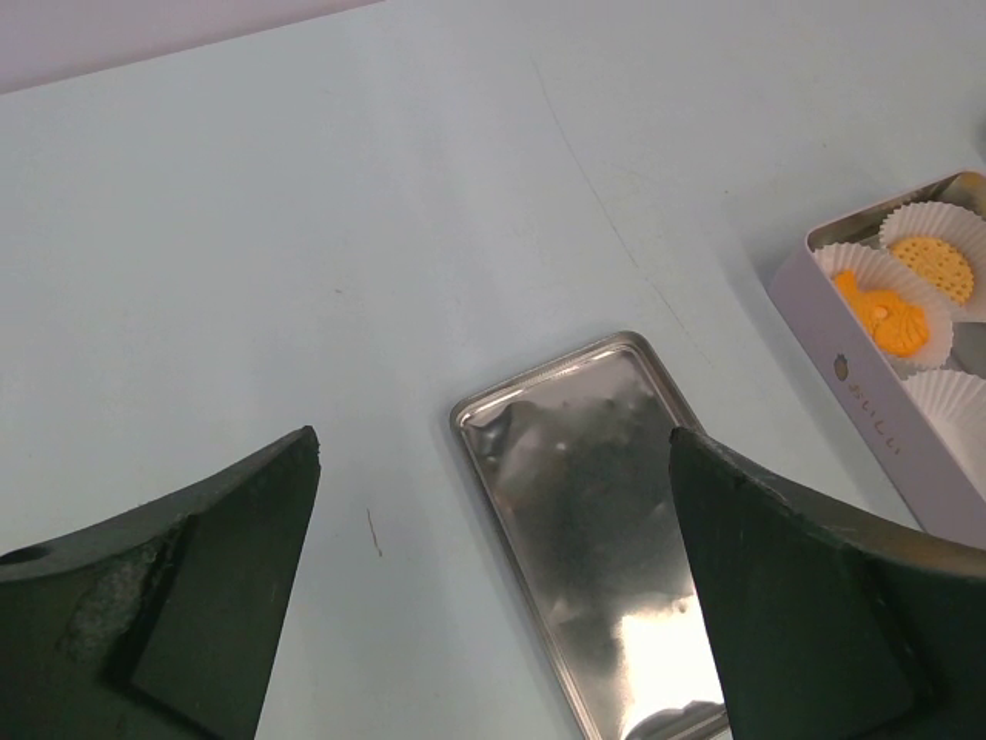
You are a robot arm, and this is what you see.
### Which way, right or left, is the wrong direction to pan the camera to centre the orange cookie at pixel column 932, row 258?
left

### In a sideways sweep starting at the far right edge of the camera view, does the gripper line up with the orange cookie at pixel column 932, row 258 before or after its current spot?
before

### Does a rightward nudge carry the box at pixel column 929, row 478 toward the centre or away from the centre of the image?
away from the centre

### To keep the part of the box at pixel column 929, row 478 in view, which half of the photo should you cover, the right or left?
left

